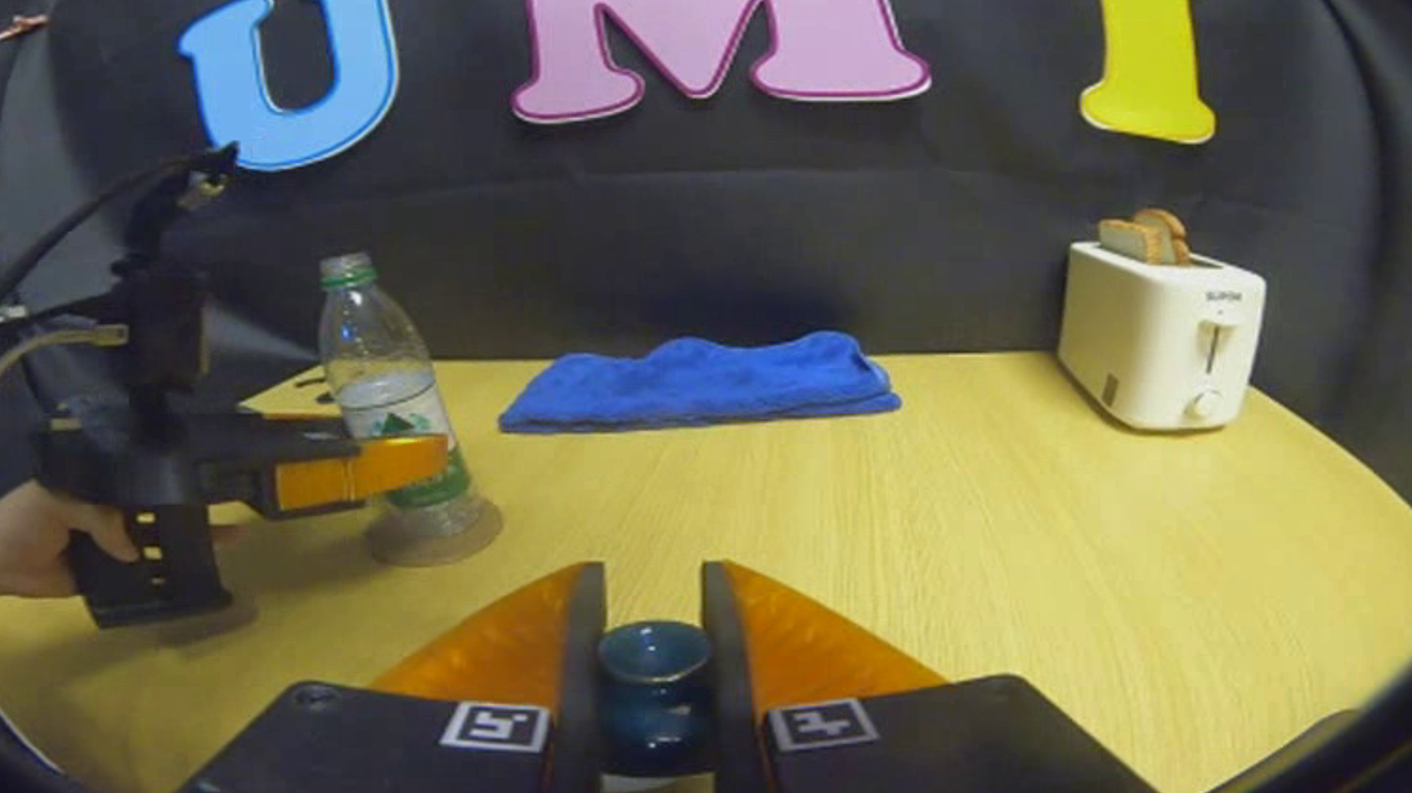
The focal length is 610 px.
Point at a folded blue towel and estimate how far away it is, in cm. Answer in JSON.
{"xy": [701, 382], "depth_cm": 56.1}
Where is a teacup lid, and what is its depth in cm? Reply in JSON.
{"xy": [655, 691], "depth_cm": 9.3}
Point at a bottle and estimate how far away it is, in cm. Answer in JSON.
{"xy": [384, 384], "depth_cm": 32.7}
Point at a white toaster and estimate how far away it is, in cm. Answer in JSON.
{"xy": [1158, 334], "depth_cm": 35.4}
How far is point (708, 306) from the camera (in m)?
0.615
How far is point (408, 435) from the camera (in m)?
0.333
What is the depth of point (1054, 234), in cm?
51.1
